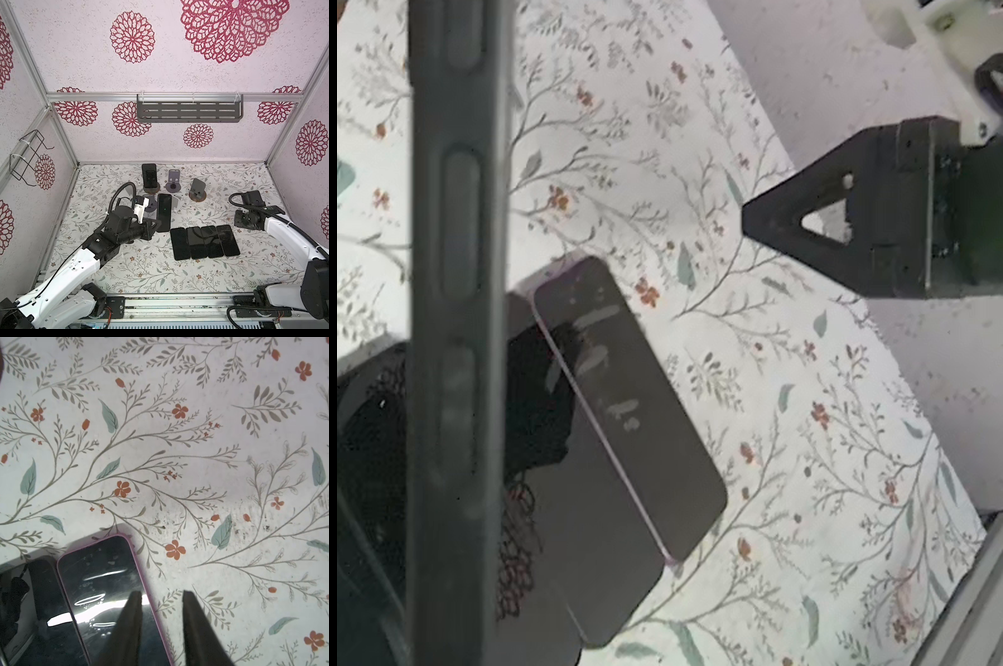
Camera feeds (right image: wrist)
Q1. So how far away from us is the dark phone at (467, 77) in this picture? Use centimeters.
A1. The depth is 5.9cm.

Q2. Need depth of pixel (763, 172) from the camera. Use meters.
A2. Pixel (763, 172) sits about 0.681m away.

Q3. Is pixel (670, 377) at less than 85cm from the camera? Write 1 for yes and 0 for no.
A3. 1

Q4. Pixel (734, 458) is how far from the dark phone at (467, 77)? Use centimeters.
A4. Around 46.4cm.

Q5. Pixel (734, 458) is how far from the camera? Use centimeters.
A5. Depth: 51.3cm.

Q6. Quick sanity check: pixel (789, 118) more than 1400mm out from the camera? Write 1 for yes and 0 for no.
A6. 0

